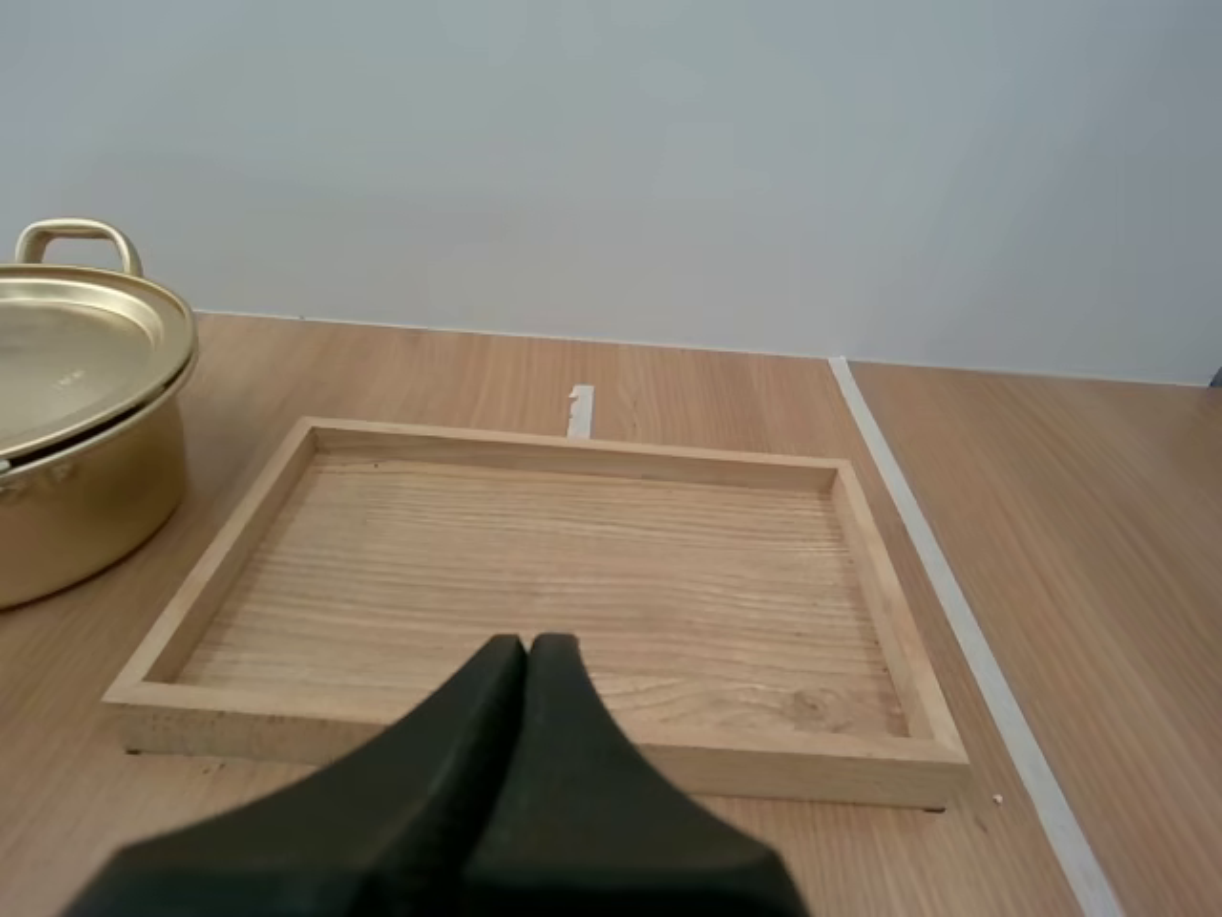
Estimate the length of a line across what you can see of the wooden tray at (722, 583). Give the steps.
Real size ≈ 26.0 cm
Opposite edges: (185, 581), (916, 636)
Size in pixels = √((916 − 185)² + (636 − 581)²) = 733 px
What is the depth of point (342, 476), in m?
0.337
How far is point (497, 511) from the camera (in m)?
0.325
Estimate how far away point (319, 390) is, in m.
0.412
